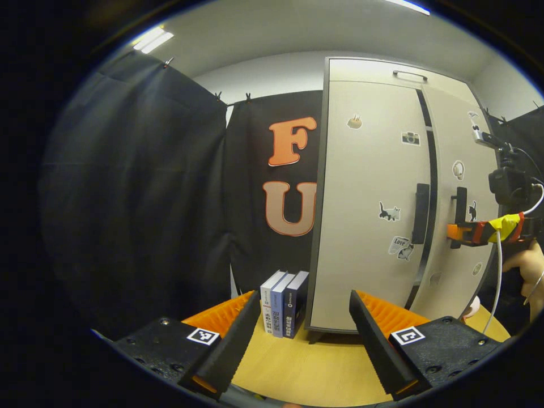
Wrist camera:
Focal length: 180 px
the beige double-door shoe cabinet seen at (341, 169) depth estimate ... 14.8 in
the spot at (220, 149) depth estimate ... 41.3 in
the spot at (373, 258) depth estimate ... 13.6 in
lens-to-spot at (254, 161) distance ... 40.4 in
range the spot at (194, 195) to the beige double-door shoe cabinet seen at (341, 169) ... 29.3 in
farther of the spot at (428, 193) and the spot at (189, 290) ... the spot at (189, 290)
the spot at (194, 195) distance to camera ... 34.4 in
